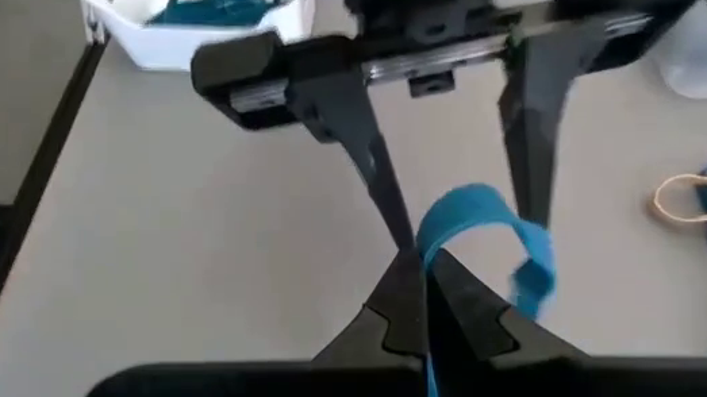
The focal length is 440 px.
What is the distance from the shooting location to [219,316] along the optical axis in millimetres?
315

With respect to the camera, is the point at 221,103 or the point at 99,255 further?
the point at 99,255

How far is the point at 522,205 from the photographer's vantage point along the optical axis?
0.16 meters

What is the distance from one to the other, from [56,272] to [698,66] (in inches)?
22.63

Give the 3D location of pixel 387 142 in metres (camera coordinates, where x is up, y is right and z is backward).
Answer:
(0.050, 0.031, -0.394)

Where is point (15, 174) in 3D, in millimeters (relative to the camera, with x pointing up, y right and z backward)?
(20, -284, -388)

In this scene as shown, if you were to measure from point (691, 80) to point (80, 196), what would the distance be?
0.56m

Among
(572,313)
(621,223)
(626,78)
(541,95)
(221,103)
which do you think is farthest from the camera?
(626,78)

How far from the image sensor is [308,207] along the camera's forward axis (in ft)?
1.18

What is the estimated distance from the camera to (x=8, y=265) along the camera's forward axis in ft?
1.12

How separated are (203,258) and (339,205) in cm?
11.1

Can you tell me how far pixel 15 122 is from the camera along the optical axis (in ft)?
1.38

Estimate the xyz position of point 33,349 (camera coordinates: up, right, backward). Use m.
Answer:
(-0.101, -0.215, -0.310)

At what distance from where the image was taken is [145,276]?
33.4 centimetres

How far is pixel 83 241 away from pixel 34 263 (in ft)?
0.12

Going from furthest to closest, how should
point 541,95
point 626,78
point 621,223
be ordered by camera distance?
point 626,78, point 621,223, point 541,95

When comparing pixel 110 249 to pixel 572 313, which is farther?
pixel 110 249

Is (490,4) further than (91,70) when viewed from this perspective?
No

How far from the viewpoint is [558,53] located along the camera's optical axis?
0.15 meters

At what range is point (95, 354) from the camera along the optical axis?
305 millimetres

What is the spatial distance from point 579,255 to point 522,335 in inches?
12.02

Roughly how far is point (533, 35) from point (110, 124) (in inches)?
15.42

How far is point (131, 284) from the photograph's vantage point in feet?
1.09
